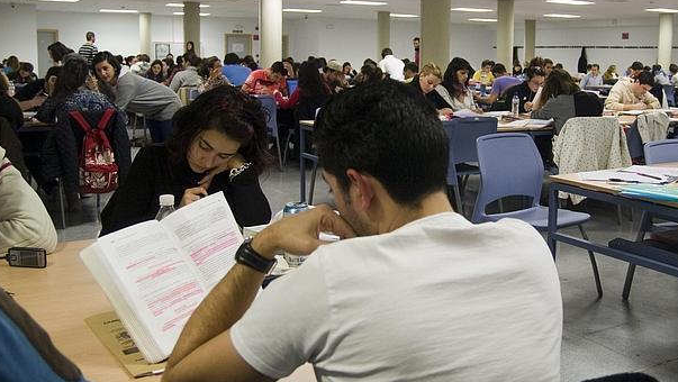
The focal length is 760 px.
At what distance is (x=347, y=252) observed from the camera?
1.03 m

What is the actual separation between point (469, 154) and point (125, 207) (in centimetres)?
360

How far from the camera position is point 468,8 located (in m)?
18.4

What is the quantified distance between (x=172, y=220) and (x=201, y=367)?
1.90ft

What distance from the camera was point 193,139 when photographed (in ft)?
7.96

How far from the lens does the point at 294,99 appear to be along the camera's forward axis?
331 inches

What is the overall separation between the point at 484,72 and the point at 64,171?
36.4 ft

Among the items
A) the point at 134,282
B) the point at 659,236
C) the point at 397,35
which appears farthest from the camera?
the point at 397,35

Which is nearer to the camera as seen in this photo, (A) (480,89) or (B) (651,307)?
(B) (651,307)

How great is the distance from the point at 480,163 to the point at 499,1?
41.9 feet

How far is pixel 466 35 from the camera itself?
2558cm

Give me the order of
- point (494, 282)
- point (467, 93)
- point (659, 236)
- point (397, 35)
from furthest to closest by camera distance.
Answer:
point (397, 35)
point (467, 93)
point (659, 236)
point (494, 282)

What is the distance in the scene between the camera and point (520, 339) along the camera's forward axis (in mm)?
1090

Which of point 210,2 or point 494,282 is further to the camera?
point 210,2

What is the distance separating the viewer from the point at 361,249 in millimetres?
1036

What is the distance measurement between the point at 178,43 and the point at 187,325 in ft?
75.4

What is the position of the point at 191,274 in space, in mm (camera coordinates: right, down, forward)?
(-315, 179, 1620)

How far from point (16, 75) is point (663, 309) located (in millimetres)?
9811

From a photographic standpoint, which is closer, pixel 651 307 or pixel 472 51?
pixel 651 307

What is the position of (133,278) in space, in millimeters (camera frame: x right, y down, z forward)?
(-407, 172, 1500)

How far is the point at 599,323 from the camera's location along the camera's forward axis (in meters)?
3.63

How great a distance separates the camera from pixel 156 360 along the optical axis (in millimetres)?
1488

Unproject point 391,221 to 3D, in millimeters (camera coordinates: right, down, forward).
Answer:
(82, 48, 1170)
